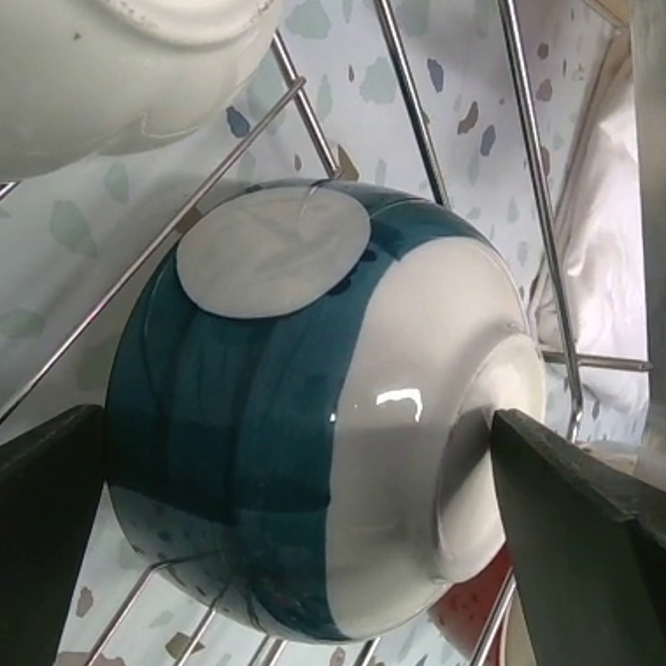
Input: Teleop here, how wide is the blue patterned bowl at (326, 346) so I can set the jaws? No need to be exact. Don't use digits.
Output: eighty millimetres
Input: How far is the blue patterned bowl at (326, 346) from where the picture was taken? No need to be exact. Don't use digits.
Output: one hundred twenty-four millimetres
